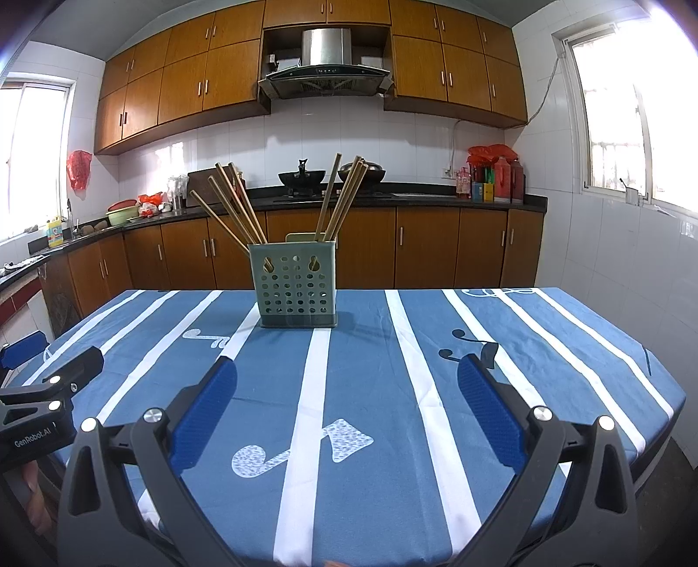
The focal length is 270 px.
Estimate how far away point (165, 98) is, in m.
1.26
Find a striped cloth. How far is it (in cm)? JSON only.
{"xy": [347, 449], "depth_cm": 21.6}
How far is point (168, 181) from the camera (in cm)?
171.2
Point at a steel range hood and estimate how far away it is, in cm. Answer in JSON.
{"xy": [326, 71], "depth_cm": 128.1}
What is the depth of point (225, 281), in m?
1.59
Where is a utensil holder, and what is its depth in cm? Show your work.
Position in the image: (296, 294)
Edges: (291, 234), (294, 327)
Size in the image = sqrt((294 - 291)^2 + (327 - 234)^2) = 93 px
Real size ≈ 15.6 cm
Distance = focal length * real size / size in the image = 270 * 15.6 / 93 = 45.3 cm
